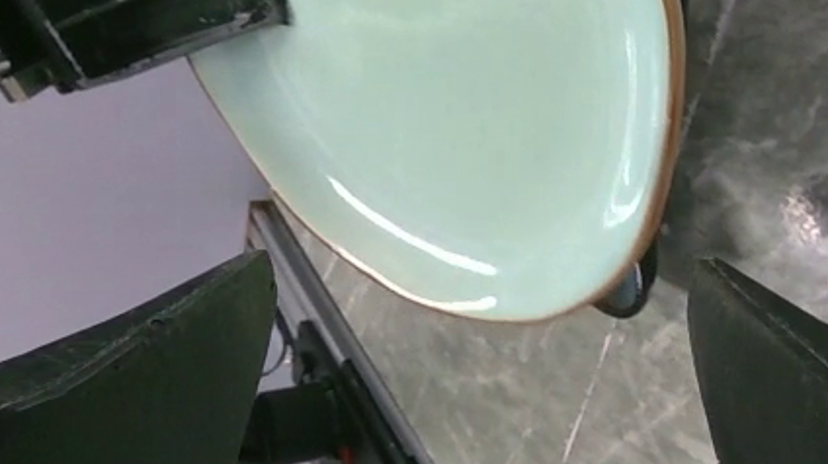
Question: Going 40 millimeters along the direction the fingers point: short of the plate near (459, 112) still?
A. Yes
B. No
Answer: A. Yes

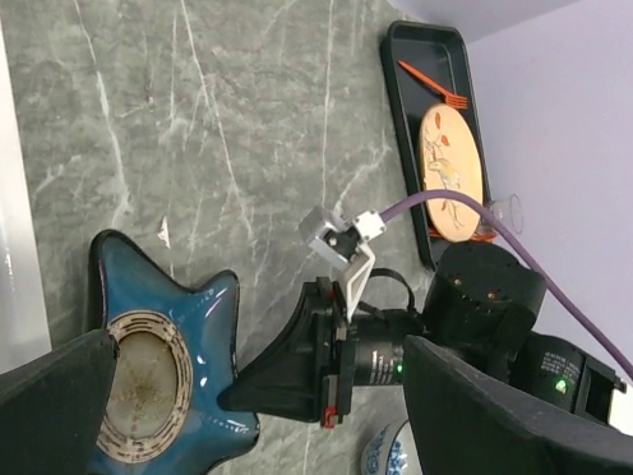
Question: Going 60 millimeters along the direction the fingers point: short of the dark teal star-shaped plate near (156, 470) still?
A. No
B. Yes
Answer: A. No

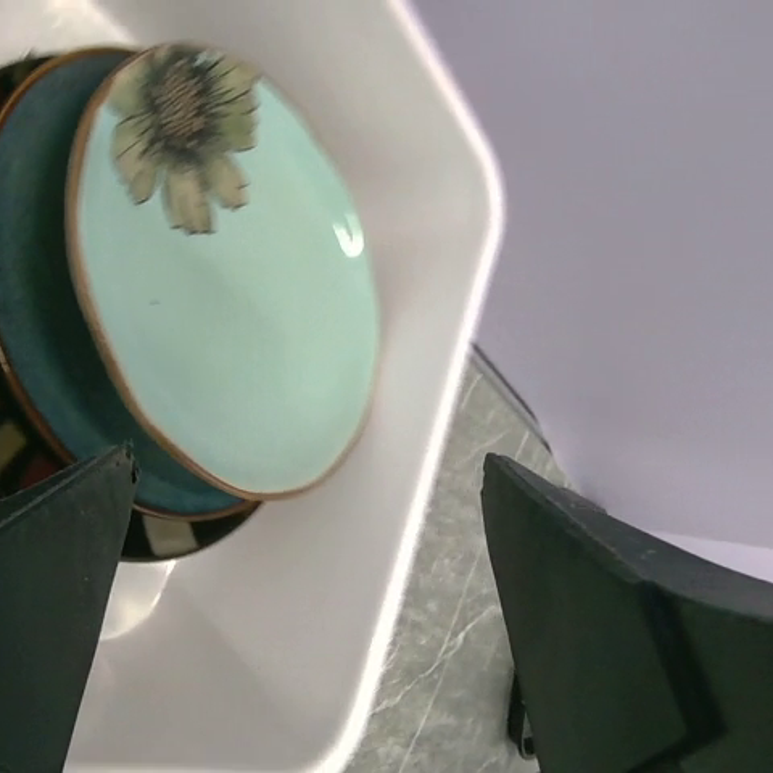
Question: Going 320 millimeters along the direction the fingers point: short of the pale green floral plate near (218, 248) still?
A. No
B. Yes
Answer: A. No

